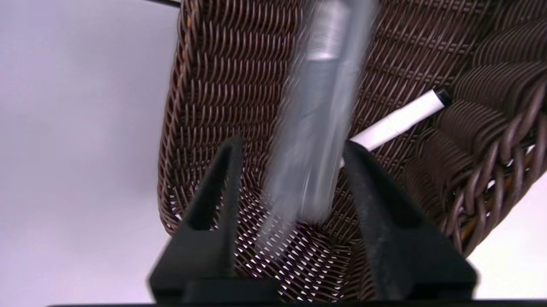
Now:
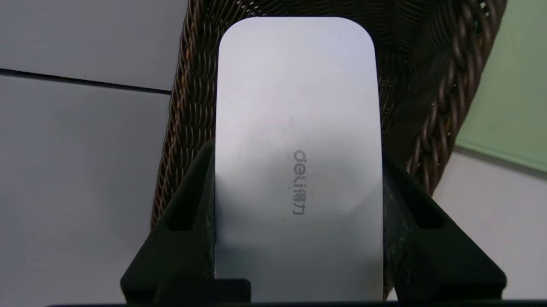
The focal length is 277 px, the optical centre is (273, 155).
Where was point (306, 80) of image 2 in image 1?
out of view
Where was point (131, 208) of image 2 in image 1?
[136, 145]
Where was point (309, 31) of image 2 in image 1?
out of view
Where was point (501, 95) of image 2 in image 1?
out of view
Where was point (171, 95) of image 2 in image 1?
[180, 8]
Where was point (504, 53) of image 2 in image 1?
out of view
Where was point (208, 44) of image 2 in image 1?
out of view
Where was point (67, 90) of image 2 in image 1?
out of view
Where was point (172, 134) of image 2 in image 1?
[181, 60]
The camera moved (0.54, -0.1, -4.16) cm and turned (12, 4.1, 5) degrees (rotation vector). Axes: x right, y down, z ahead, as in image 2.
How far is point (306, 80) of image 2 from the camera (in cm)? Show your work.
Same point in image 1: out of view, so can't triangulate
Estimated depth ≈ 10.4 cm
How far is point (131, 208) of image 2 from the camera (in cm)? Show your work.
Same point in image 1: (136, 145)
Lens distortion: small
With the camera's turn undone = (136, 145) rotated by (-12, -4.1, -5) degrees = (110, 218)
Parallax in x = 110 − 131 = -21 px
Pixels from centre = 110 − 273 = -163 px
Depth = (focal length × move right − pixels from centre × move ahead) ÷ parallax = (277 × 0.54 − (-163) × (-4.16)) ÷ (-21) = (149.58 − 678.08) ÷ (-21) = -528.5 ÷ (-21) = 25.2 cm
